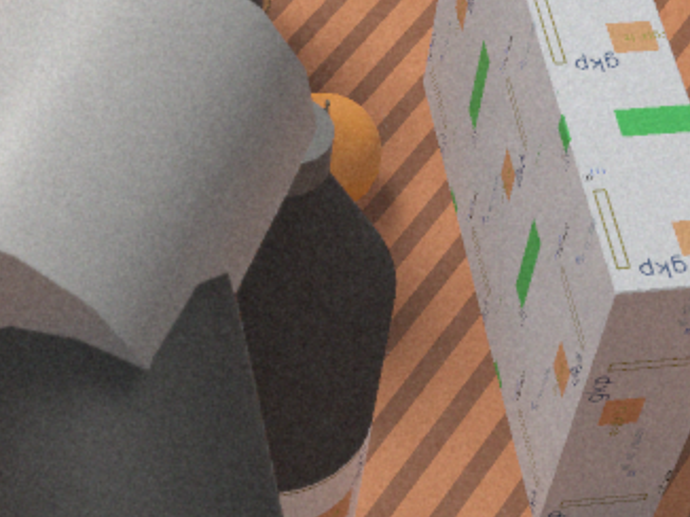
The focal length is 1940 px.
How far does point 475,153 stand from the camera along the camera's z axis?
3.187ft

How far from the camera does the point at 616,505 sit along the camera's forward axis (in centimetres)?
90.2

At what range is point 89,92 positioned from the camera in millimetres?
467

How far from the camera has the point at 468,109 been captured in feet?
3.21
